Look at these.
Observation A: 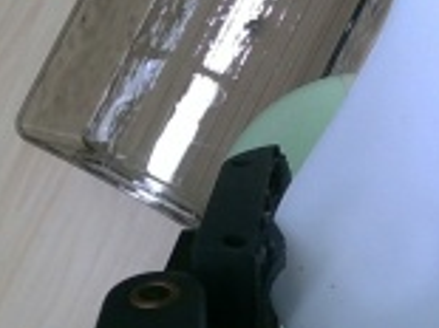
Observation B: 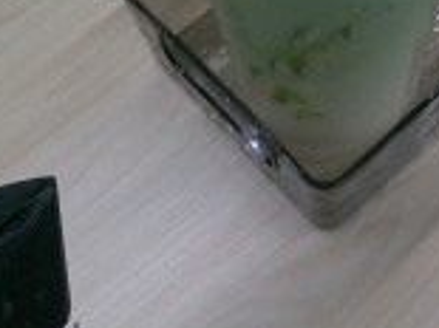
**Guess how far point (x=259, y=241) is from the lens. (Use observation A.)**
8.1cm

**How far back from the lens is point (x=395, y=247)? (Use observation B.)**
29.9cm

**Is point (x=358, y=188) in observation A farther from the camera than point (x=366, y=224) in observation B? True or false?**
False

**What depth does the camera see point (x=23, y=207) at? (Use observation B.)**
8.5cm

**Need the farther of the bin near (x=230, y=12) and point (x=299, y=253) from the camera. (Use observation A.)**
The bin near (x=230, y=12)

